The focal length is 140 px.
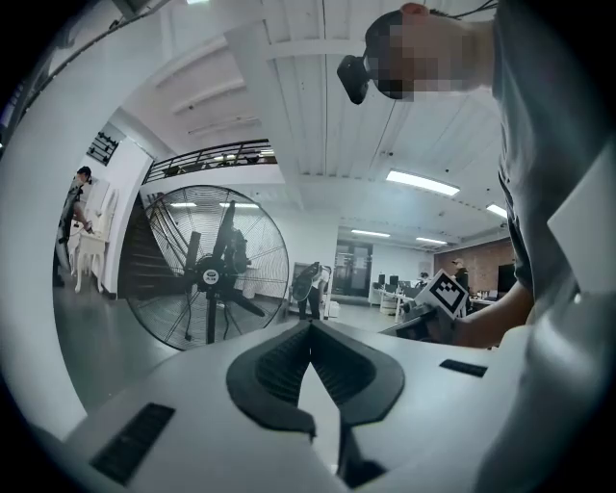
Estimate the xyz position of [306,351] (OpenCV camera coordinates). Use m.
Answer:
(-0.001, 0.080, 0.094)

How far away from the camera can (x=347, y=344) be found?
0.070 metres

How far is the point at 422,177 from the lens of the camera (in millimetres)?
1601

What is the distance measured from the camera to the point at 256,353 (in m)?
0.062

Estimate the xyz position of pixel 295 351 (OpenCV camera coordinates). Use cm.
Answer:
(-0.8, 7.1, 8.3)

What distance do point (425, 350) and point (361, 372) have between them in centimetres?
3.7

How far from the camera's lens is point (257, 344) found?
2.82 inches

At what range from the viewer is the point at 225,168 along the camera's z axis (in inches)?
109.23

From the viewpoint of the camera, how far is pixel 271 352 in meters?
0.066

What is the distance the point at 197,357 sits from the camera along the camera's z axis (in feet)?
0.167

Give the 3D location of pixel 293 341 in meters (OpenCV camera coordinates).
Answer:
(-0.010, 0.062, 0.084)

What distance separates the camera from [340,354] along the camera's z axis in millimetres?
70

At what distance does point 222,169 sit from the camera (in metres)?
2.779

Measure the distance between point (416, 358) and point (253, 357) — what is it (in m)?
0.080

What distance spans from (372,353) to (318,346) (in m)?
0.043
